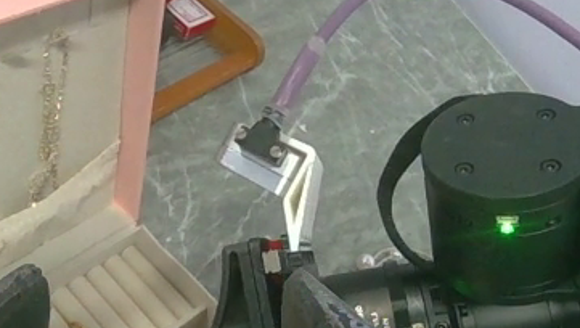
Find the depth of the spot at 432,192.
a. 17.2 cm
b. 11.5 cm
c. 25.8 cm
c.
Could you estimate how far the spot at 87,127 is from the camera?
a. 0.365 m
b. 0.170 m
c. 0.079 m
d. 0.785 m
a.
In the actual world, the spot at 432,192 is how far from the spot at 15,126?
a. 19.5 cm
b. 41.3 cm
a.
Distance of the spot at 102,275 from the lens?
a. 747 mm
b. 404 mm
b.
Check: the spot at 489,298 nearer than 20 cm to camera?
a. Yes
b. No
b.
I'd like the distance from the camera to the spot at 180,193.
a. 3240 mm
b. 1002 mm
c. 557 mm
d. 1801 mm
c.
